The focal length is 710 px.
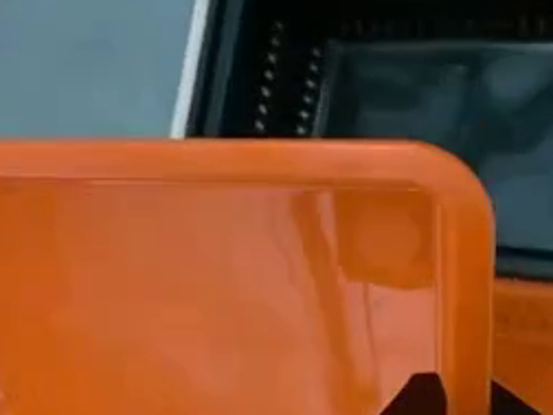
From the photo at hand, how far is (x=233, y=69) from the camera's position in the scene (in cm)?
27.2

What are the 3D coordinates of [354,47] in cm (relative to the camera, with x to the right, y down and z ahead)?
(3.5, -6.9, 31.4)

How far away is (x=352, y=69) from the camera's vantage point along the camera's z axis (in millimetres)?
313

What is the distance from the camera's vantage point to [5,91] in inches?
69.81

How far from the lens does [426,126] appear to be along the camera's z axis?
29.3 cm

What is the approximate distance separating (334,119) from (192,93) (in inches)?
4.71

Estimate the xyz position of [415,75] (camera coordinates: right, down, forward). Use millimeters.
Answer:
(59, -55, 300)

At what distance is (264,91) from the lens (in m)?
0.29

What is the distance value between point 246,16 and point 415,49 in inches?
2.91

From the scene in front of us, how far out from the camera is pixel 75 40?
1694 millimetres

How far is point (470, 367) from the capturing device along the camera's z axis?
75 millimetres

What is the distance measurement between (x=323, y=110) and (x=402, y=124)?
35mm

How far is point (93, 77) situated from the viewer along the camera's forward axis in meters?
1.64

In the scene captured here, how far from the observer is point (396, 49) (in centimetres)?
30.6

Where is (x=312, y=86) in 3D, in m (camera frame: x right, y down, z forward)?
(0.016, -0.050, 0.306)
